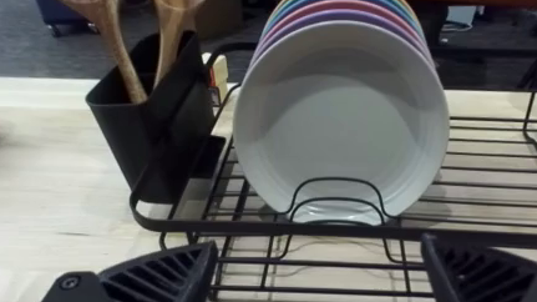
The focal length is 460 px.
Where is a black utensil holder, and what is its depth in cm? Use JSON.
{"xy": [156, 130], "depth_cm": 35.5}
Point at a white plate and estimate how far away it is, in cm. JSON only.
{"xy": [342, 116], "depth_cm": 38.3}
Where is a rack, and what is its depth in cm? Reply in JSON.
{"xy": [522, 196], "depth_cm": 45.7}
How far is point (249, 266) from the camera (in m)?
0.385
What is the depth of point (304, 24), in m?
0.356
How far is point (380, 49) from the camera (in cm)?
35.1
